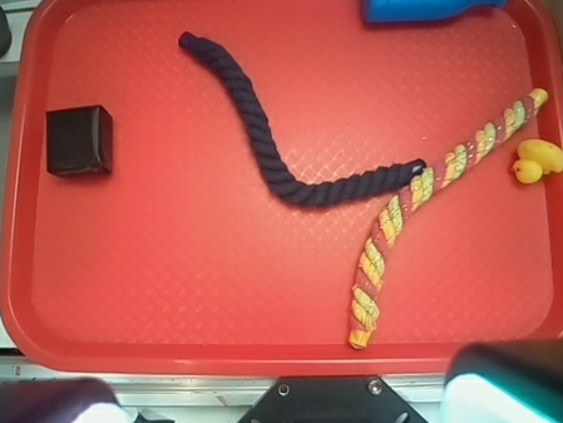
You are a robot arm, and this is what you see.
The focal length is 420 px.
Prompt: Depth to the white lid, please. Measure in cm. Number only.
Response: Not in frame.

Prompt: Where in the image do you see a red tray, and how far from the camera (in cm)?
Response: (164, 283), 28.9 centimeters

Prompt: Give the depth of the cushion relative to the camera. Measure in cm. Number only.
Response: Not visible.

